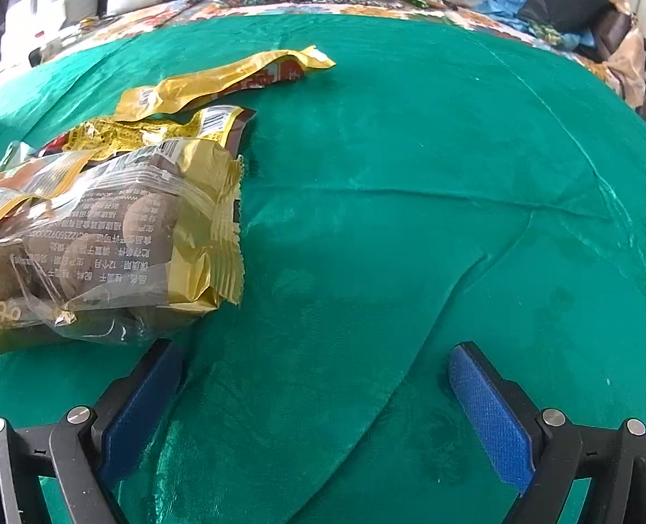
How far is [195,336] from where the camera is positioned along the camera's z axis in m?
0.117

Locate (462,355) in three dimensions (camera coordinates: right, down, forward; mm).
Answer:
(46, 31, 102)

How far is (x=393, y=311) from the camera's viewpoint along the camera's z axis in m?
0.125

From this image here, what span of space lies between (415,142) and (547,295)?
0.113 meters

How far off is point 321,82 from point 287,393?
0.711 ft

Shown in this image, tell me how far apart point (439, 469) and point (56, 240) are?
14.2 centimetres

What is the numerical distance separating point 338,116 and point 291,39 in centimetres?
16.9

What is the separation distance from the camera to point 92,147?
6.71 inches

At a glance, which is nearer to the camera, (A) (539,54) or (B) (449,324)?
(B) (449,324)

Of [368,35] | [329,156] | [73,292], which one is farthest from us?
[368,35]

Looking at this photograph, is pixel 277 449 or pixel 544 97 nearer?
pixel 277 449

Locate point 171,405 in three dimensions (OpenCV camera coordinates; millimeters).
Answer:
(-52, 50, 101)

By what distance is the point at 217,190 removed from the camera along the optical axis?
0.344 ft

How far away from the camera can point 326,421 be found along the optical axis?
4.00 inches

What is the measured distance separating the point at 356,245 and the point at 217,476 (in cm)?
10.4

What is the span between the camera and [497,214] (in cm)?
15.4

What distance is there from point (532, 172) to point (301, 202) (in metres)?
0.144

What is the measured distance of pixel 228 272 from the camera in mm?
103

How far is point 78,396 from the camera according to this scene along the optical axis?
3.86 inches

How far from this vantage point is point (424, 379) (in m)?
0.109

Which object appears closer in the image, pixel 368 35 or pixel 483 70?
pixel 483 70

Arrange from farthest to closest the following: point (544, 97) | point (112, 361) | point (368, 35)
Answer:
point (368, 35), point (544, 97), point (112, 361)

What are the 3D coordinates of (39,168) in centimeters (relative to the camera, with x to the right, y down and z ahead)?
(-12.7, -4.1, 10.9)
